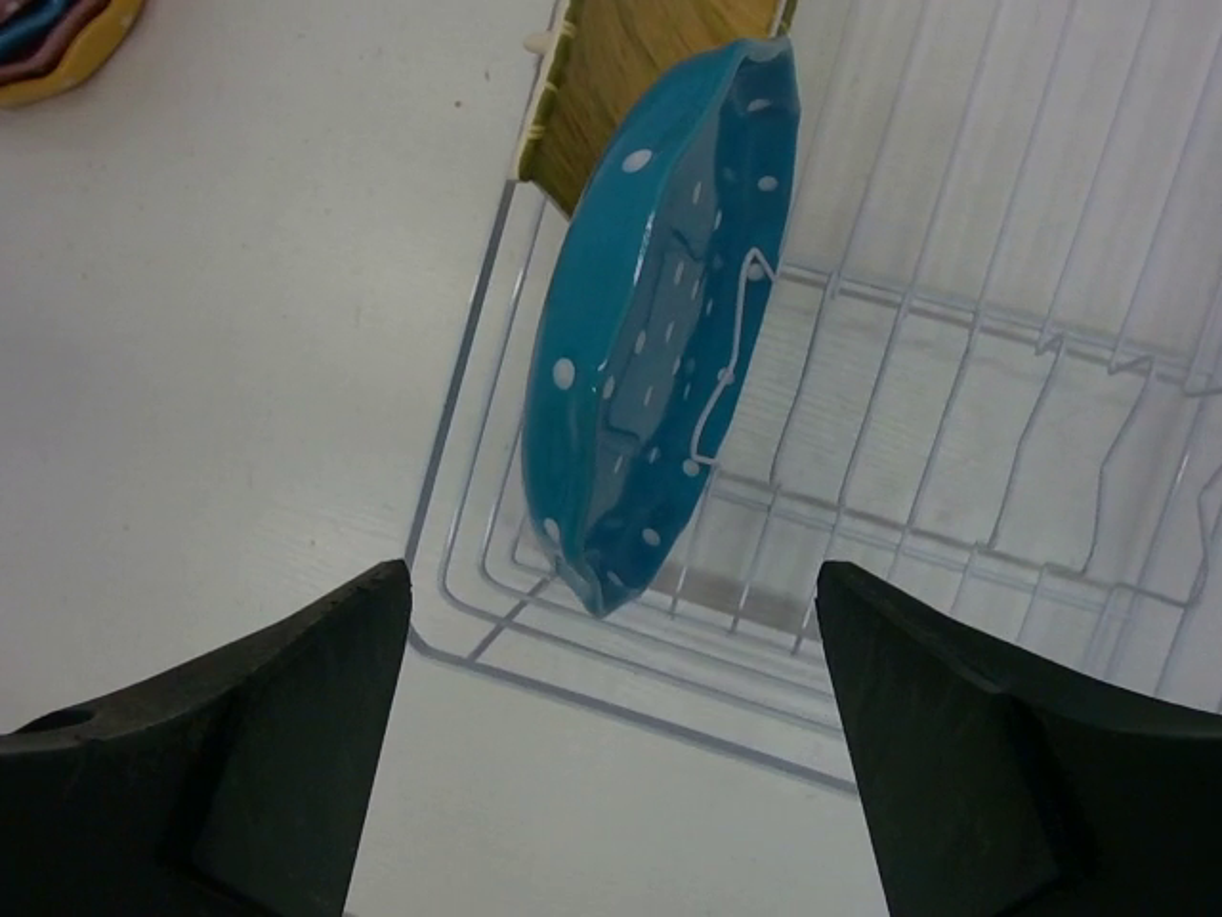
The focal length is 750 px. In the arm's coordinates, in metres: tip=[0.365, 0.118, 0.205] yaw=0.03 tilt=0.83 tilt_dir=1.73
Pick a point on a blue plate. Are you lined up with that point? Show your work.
Blue plate: at (596, 482)
Going straight down, the gripper lands at: (668, 514)
Offset right in the image ≈ -0.010 m
Offset up in the image ≈ 0.017 m
Image right, in the arm's axes = (cos(yaw), sin(yaw)) = (cos(0.03), sin(0.03)) = (1.000, 0.030)
Image up, in the arm's axes = (-sin(yaw), cos(yaw)) = (-0.030, 1.000)
Move = offset right × image right + offset up × image up = -0.010 × (1.000, 0.030) + 0.017 × (-0.030, 1.000) = (-0.011, 0.017) m
New position = tip + move = (0.365, 0.118) + (-0.011, 0.017) = (0.354, 0.135) m
Length of the move = √((-0.011)² + 0.017²) = 0.02025 m
Lined up (within 0.02 m)? 0.02025 ≥ 0.02, so no
